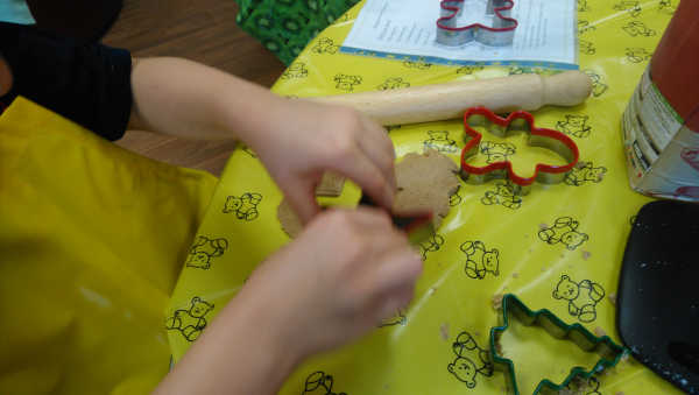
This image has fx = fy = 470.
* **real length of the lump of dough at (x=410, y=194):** 120 mm.
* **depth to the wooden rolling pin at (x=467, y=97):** 334 mm.
